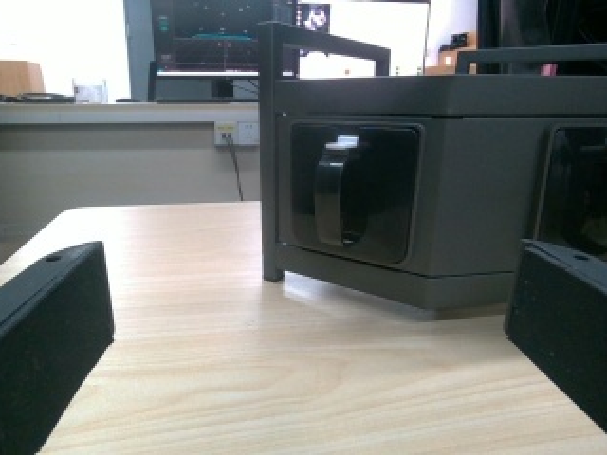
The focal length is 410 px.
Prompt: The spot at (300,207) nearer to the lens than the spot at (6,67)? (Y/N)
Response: Y

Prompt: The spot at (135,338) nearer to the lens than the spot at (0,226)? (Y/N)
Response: Y

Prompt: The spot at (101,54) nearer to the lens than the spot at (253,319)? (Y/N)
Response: N

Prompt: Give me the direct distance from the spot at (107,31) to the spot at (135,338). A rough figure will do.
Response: As the crow flies, the spot at (107,31) to the spot at (135,338) is 3.7 m.

